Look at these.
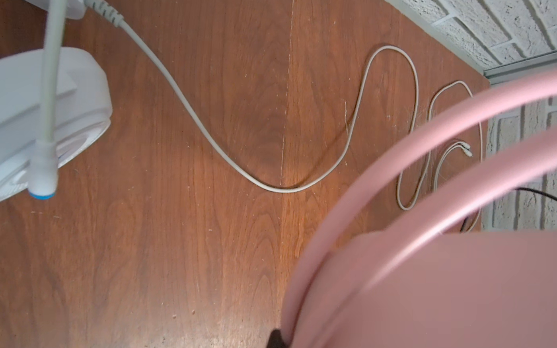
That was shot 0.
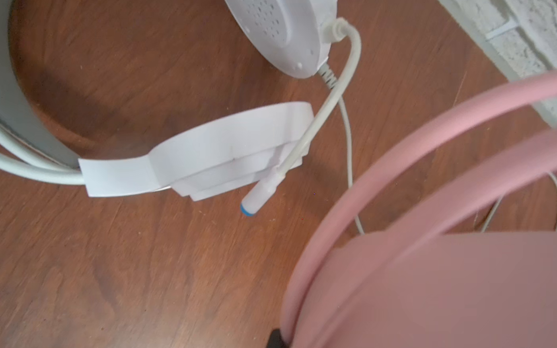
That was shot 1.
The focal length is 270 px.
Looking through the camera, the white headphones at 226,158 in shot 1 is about 12.5 cm away.
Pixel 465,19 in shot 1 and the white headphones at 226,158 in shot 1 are 36.4 cm apart.
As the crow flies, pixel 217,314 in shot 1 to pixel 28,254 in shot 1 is 13.2 cm.
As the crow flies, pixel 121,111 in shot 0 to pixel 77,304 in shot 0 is 13.9 cm.
